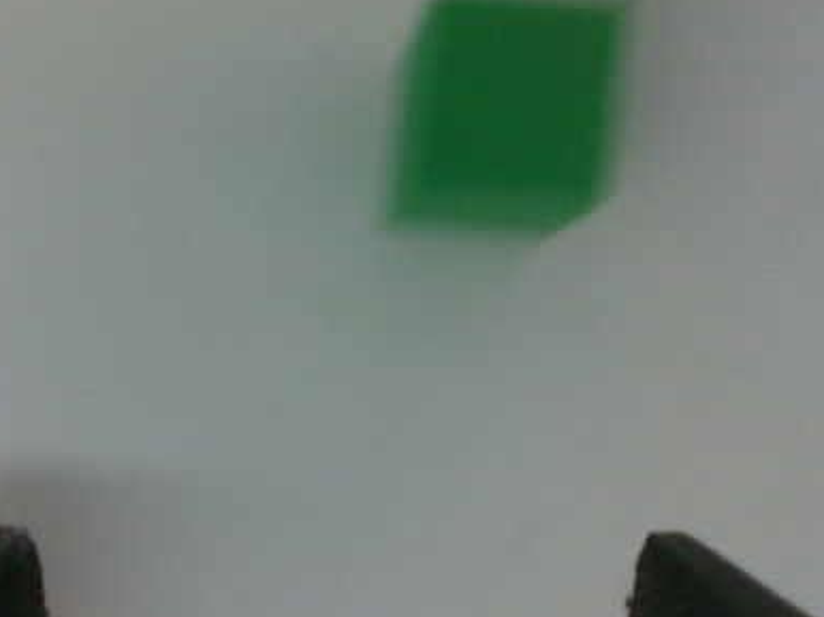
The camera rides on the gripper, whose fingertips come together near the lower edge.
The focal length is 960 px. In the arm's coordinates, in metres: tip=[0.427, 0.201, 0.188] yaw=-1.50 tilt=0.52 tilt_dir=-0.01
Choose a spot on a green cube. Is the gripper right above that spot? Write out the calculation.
Green cube: at (504, 150)
Going straight down, the gripper lands at: (280, 548)
Gap right in the image ≈ 0.055 m
Gap up in the image ≈ 0.102 m
Image right, in the arm's axes = (cos(yaw), sin(yaw)) = (cos(-1.50), sin(-1.50)) = (0.071, -0.997)
Image up, in the arm's axes = (-sin(yaw), cos(yaw)) = (0.997, 0.071)
Move = gap right × image right + gap up × image up = 0.055 × (0.071, -0.997) + 0.102 × (0.997, 0.071) = (0.106, -0.048) m
Target = tip + move = (0.427, 0.201) + (0.106, -0.048) = (0.533, 0.153) m
Length of the move = √(0.106² + (-0.048)²) = 0.116 m
Lined up (within 0.02 m)? 0.116 ≥ 0.02, so no
